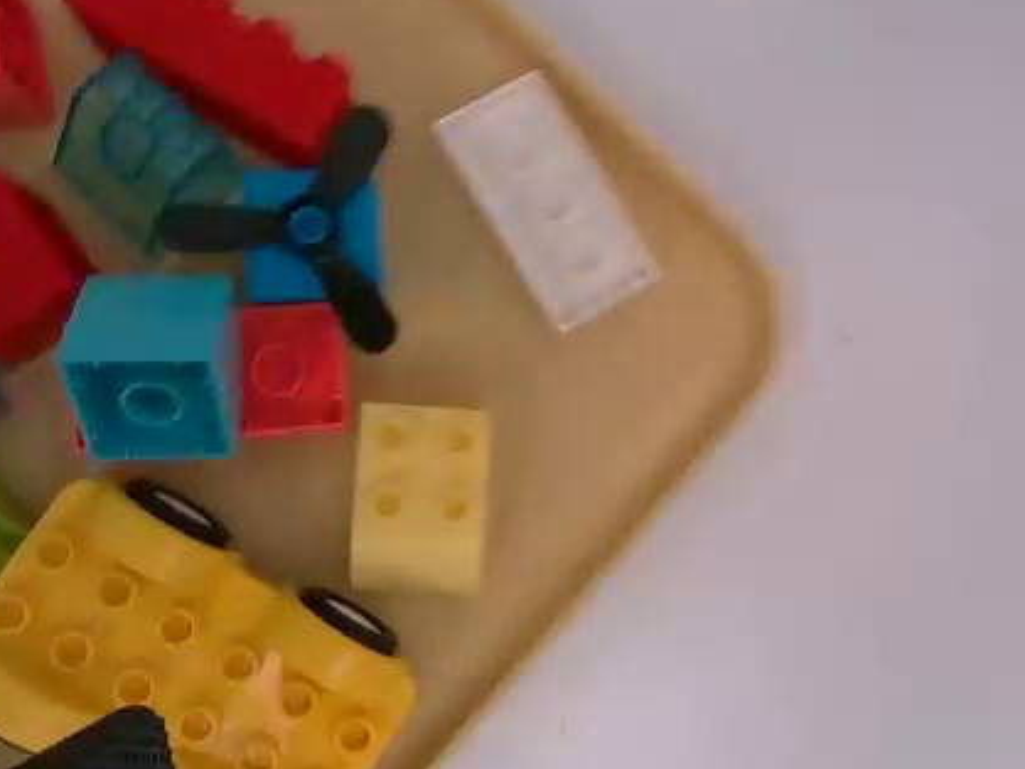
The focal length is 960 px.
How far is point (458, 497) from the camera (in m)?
0.24
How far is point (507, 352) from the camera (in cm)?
26.0
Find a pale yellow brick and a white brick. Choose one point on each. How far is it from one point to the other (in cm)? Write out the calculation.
Pale yellow brick: at (421, 499), depth ≈ 23.5 cm
White brick: at (549, 205), depth ≈ 25.3 cm
Difference in the image plane ≈ 8.2 cm
Depth difference = 25.3 − 23.5 = 1.8 cm
Total distance = √(difference in the image plane² + depth difference²) = √(8.2² + 1.8²) = 8.4 cm
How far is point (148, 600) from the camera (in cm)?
21.7
